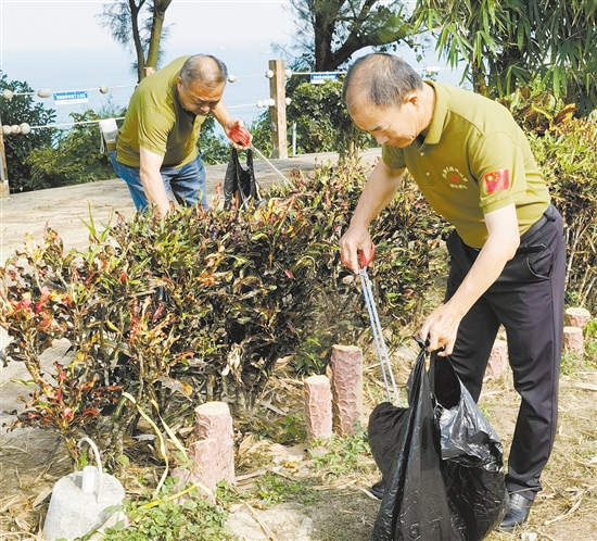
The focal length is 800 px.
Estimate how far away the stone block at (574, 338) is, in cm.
449.6
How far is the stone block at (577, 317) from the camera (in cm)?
461.7
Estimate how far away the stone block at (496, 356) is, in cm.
426.6
